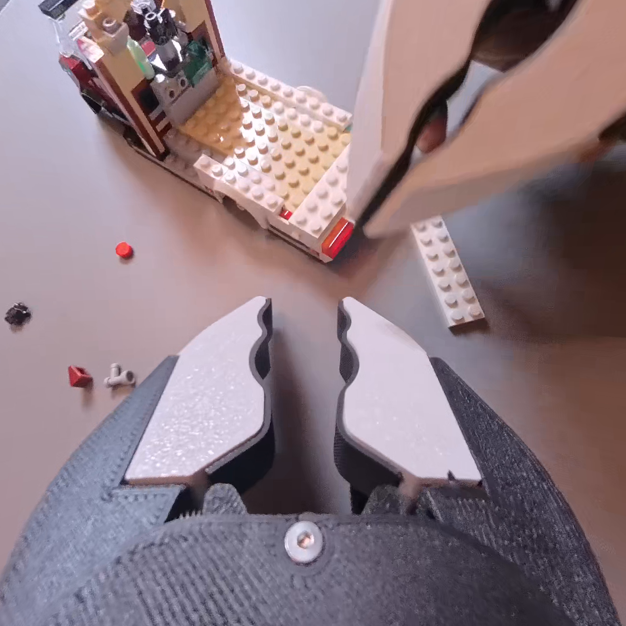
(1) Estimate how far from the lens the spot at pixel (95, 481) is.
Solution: 6.0 cm
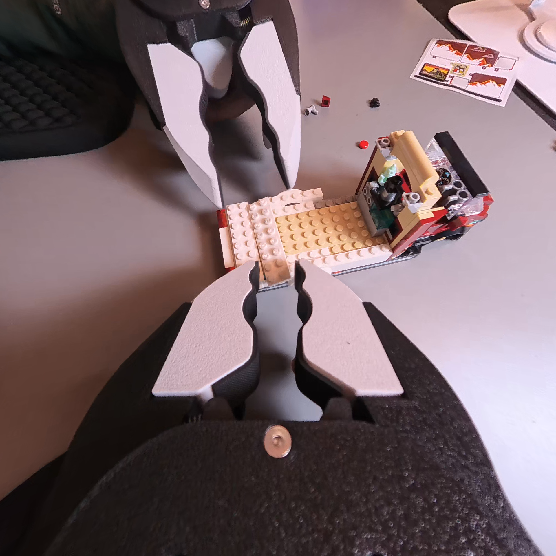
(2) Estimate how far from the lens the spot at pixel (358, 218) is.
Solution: 17.0 cm
